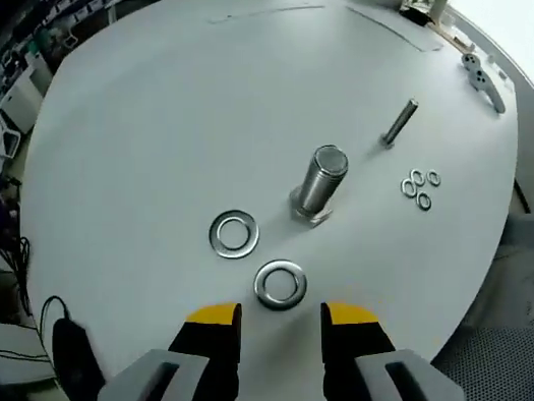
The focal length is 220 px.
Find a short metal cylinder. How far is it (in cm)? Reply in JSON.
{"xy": [329, 164], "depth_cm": 10.1}
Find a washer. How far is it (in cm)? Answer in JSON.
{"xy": [279, 304], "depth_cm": 13.8}
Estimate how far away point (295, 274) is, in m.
0.147
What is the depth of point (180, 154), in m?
0.176
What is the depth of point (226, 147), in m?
0.180
